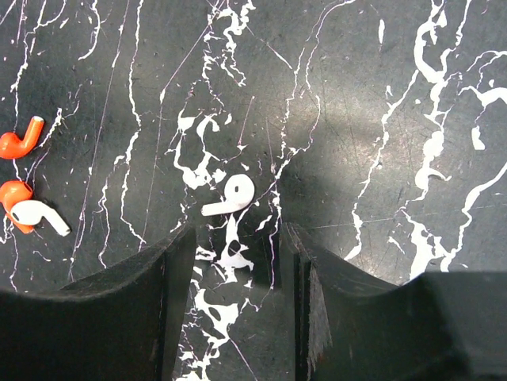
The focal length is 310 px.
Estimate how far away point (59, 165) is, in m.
0.19
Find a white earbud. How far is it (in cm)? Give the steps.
Pixel: (240, 188)
Endpoints: (217, 214), (250, 179)
Apparent span = √((250 − 217)² + (214 − 179)²) = 48 px
True span ≈ 2.7 cm
Distance = focal length × true span / apparent span = 310 × 2.7 / 48 = 17.4 cm
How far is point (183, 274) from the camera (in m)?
0.12
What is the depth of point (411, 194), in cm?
15.7
